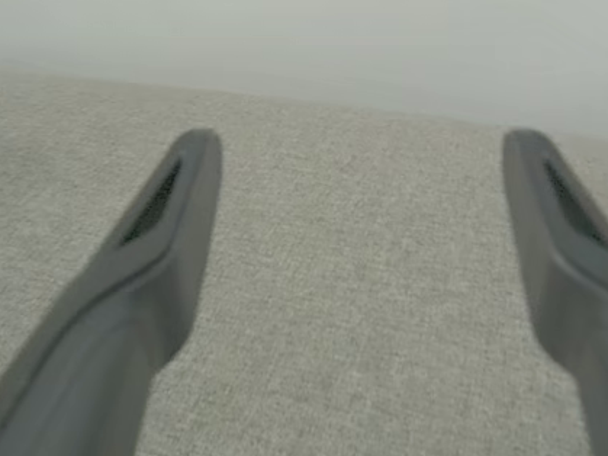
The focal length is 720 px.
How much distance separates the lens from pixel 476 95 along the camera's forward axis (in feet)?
1.82

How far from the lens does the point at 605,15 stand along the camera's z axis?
18.92 inches

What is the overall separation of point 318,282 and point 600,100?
33.3cm

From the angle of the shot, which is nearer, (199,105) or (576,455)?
(576,455)

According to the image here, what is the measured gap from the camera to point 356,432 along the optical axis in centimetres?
25.2

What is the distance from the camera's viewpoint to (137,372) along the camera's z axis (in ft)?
0.26

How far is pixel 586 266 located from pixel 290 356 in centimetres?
20.7

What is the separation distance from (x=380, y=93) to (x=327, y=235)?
0.29 meters

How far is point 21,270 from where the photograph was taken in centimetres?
33.0

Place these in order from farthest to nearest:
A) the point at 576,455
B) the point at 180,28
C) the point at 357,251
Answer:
the point at 180,28 → the point at 357,251 → the point at 576,455

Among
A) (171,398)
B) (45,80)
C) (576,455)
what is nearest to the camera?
(576,455)

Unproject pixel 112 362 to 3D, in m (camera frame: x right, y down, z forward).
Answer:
(-0.019, 0.013, 0.076)

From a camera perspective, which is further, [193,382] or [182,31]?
[182,31]

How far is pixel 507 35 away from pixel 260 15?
0.675 feet

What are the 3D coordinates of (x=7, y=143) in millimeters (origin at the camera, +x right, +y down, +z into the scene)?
(-173, -51, 423)

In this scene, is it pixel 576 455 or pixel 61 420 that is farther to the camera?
pixel 576 455

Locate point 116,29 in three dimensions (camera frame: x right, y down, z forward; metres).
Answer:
(-0.174, -0.184, 0.648)

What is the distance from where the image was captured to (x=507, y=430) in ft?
0.81

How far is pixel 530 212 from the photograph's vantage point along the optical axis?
0.09 meters

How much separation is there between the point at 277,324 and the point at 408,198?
9.8cm

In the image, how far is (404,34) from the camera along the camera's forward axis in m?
0.55

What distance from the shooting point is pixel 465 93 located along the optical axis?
0.56 meters

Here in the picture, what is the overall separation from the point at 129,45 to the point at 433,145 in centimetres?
37.2
